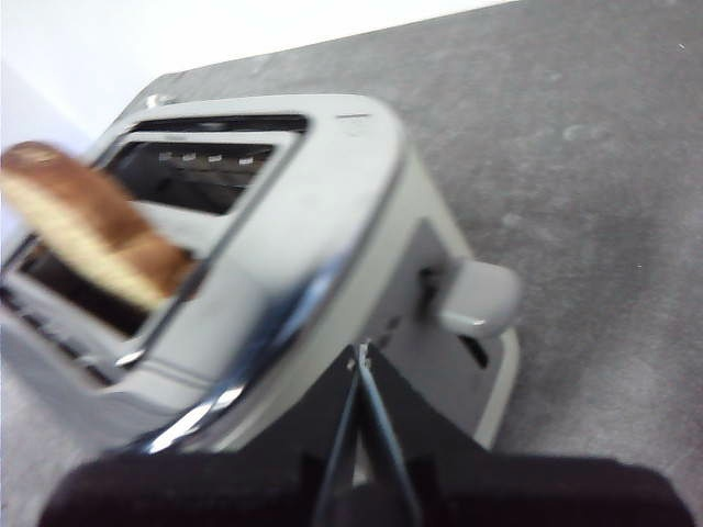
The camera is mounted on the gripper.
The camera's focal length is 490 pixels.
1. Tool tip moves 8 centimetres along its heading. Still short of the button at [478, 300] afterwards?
nope
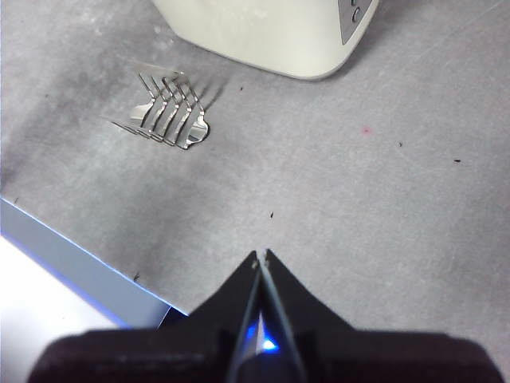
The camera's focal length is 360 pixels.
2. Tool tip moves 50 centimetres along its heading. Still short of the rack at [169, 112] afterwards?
nope
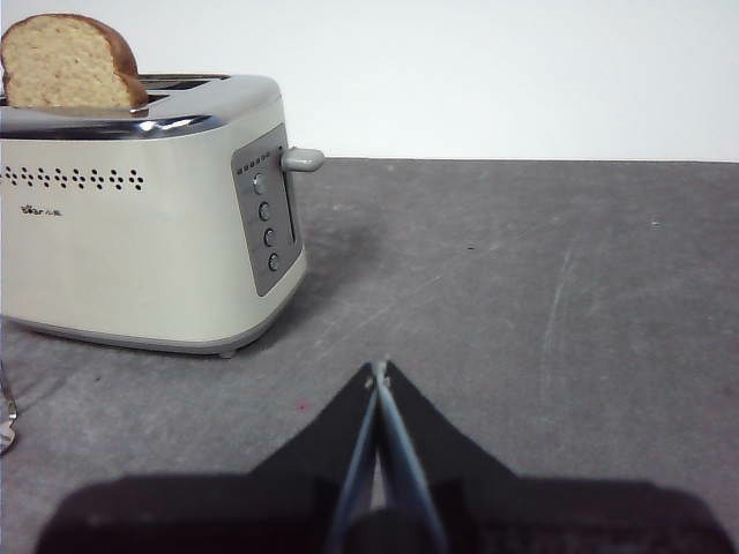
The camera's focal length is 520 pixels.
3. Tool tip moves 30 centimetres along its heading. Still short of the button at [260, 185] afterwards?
nope
